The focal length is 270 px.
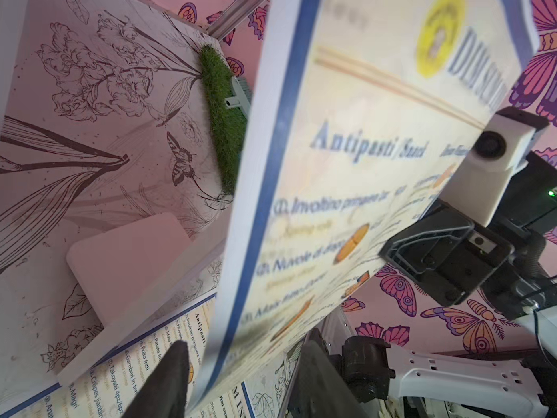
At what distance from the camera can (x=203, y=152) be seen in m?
0.485

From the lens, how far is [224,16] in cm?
68.1

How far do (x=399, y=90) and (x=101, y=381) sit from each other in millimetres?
305

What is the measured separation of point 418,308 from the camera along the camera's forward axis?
75.8 centimetres

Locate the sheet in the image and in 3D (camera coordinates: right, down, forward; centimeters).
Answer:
(353, 135), at (1.6, -1.5, 6.2)

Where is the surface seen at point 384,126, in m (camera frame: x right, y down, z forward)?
(0.025, -0.019, 0.069)

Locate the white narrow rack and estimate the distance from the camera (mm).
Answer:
(126, 260), 279 mm

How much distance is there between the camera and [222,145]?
528mm

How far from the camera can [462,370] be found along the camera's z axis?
0.464 m

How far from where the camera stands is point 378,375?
460 mm

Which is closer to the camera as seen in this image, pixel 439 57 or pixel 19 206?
pixel 439 57

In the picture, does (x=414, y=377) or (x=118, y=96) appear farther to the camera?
(x=414, y=377)

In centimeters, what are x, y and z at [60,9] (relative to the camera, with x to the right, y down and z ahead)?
(-28.2, -24.2, 31.4)

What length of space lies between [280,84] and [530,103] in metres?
0.764

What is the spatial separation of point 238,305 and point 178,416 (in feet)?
0.085

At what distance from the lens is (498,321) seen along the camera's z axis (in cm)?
70.2

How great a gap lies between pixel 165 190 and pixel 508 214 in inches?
15.68

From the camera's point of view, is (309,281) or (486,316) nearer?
(309,281)

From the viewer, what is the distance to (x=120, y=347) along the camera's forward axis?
25.4 cm
